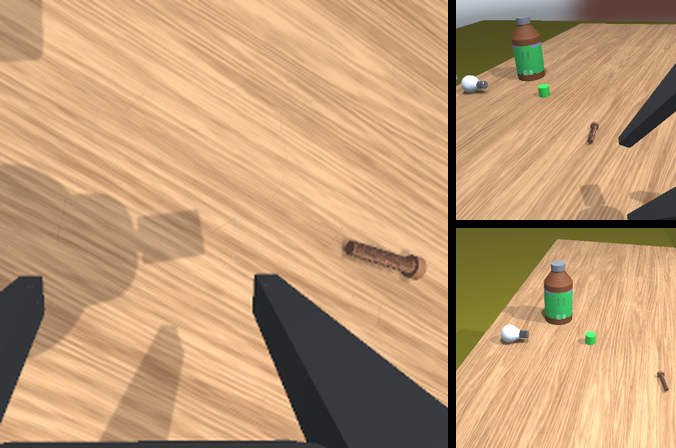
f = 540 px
### How far back from the lens is the bolt seen at 387,260, in inches? Number only.
11

### From where this photo was taken, how far away is the point at 334,299, in inches? Number only.
11

### Kindly provide the distance between the bolt seen at 387,260 and the point at 164,218. Give it in inches. Number only.
5

### what depth is the point at 185,10 at
Give it in inches. Number only.
11

